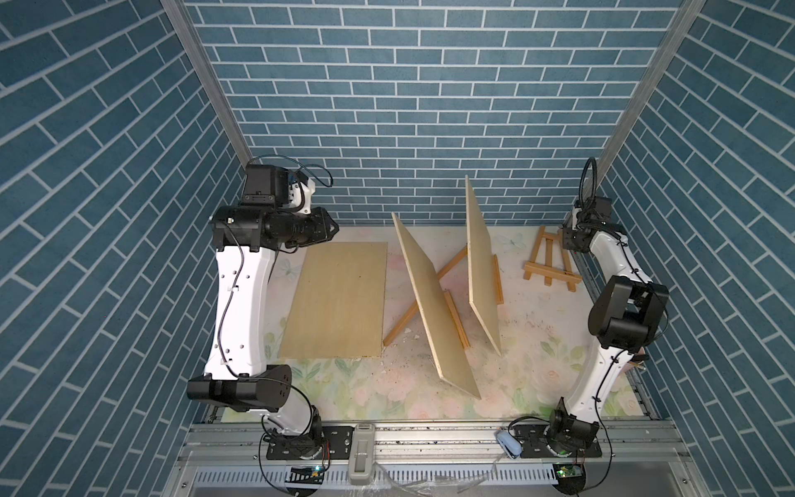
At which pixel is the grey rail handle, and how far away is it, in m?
(362, 453), 0.721 m
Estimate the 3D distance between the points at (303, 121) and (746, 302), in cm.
115.2
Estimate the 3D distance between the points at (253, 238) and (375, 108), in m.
0.639
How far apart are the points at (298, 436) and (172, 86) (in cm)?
85.1
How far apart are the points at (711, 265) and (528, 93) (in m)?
0.615
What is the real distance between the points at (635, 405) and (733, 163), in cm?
62.7
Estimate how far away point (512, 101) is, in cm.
88.9
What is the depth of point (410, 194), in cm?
114.8
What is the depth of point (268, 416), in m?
0.517
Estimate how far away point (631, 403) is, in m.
0.821
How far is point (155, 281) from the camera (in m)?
0.661
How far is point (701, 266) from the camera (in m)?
0.701
